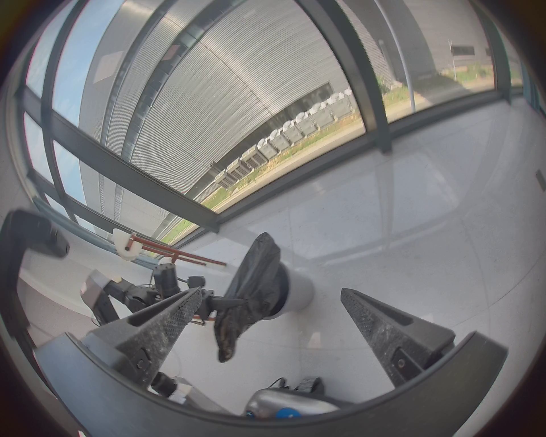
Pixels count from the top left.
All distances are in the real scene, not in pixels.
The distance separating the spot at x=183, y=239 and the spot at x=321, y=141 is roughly 1.916 metres.
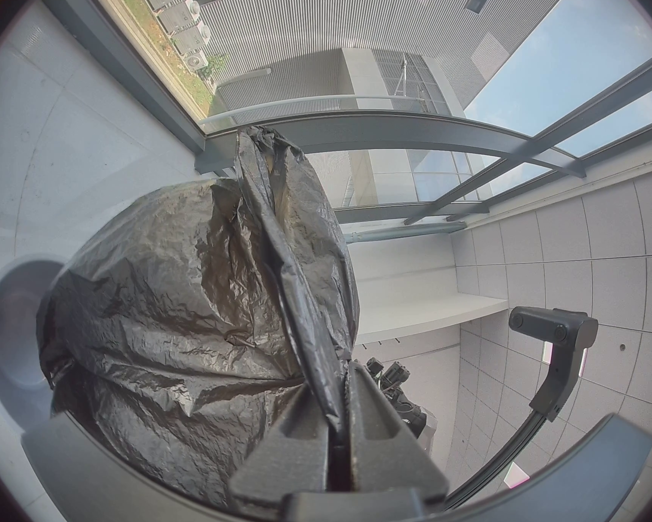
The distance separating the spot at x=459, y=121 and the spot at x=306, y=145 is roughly 0.828 metres.
